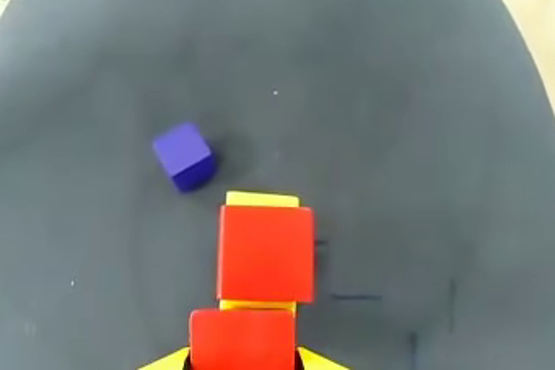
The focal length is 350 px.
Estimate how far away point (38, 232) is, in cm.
22.7
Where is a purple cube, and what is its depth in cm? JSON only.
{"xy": [183, 150], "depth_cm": 21.1}
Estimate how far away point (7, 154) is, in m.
0.243
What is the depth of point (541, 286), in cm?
21.8
